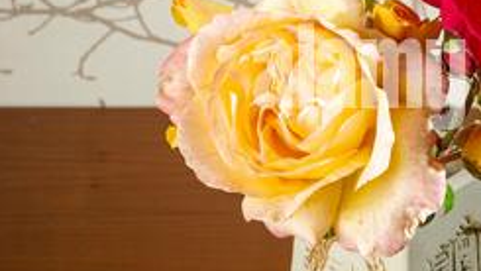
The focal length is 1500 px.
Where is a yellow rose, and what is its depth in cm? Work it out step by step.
Pixel: (307, 116)
Edge pixels: (228, 14), (401, 246)
Apparent size = √((401 - 228)² + (246 - 14)²) = 289 px
True size ≈ 10.9 cm
Depth = focal length × true size / apparent size = 1500 × 10.9 / 289 = 56.6 cm
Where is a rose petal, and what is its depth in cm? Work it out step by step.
Pixel: (393, 193)
Edge pixels: (362, 254), (427, 112)
Apparent size = √((427 - 362)² + (254 - 112)²) = 156 px
True size ≈ 5.9 cm
Depth = focal length × true size / apparent size = 1500 × 5.9 / 156 = 56.7 cm
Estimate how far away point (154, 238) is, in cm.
99.8
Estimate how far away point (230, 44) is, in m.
0.573
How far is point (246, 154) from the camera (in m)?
0.563
